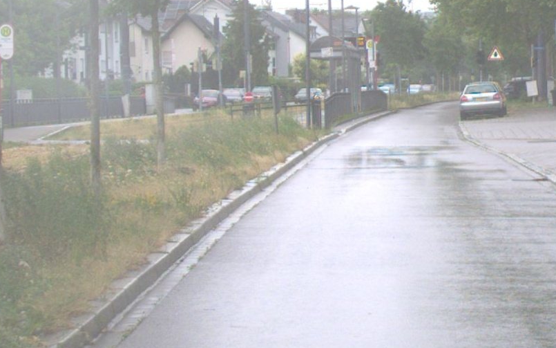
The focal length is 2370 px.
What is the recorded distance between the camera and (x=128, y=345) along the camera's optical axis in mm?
13946

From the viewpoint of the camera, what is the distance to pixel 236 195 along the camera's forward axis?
2753cm

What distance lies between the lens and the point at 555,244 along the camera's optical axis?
2214 centimetres

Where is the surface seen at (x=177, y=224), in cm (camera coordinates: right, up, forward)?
(-94, -46, 2219)

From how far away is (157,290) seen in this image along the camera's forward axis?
1698 centimetres

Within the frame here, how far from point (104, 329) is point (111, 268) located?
3.50 meters

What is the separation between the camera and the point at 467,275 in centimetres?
1898

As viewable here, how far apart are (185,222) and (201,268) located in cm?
267

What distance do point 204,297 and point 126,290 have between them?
3.18 ft

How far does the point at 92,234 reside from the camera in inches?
715

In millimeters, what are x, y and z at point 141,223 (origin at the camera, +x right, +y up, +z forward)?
(-1196, -428, 20867)

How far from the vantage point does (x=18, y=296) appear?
518 inches

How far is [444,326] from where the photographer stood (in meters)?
15.2

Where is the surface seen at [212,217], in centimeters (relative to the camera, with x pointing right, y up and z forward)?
(-66, -44, 2401)

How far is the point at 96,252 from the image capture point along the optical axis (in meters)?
17.8

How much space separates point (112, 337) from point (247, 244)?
25.8 feet
